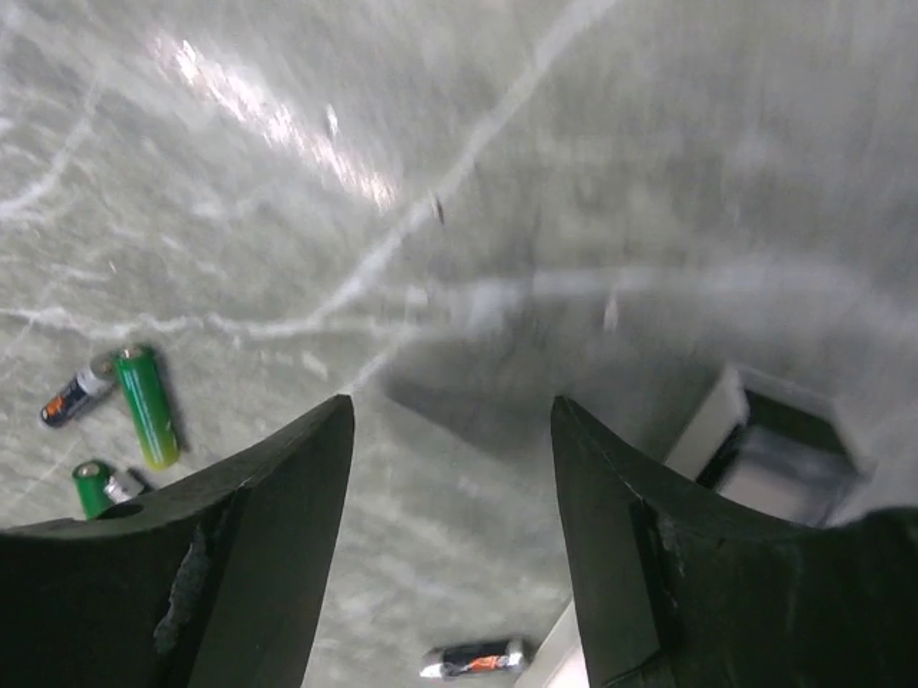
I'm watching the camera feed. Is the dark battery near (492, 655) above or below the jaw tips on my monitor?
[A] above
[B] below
B
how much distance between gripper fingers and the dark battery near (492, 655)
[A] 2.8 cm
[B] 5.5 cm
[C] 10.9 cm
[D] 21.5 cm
C
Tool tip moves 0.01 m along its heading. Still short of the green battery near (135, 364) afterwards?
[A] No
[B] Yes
B
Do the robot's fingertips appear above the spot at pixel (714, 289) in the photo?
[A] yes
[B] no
B
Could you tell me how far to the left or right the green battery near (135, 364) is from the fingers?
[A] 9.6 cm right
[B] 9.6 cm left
B
